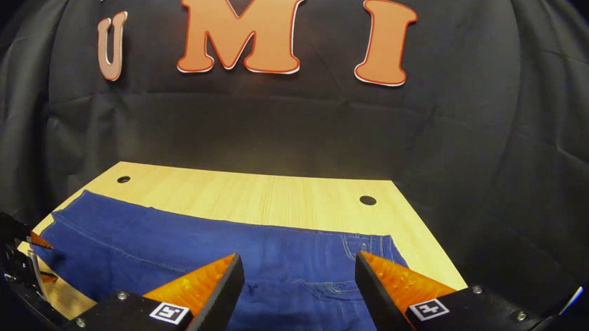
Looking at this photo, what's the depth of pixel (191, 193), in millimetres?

Approximately 640 millimetres.

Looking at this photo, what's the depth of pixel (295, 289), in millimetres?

Roughly 354 millimetres.

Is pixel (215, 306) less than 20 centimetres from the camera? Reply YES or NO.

YES

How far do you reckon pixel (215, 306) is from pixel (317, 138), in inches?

The distance is about 25.7 inches.

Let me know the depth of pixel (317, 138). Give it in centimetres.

Close to 70.7 centimetres.

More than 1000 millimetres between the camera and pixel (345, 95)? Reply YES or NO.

NO

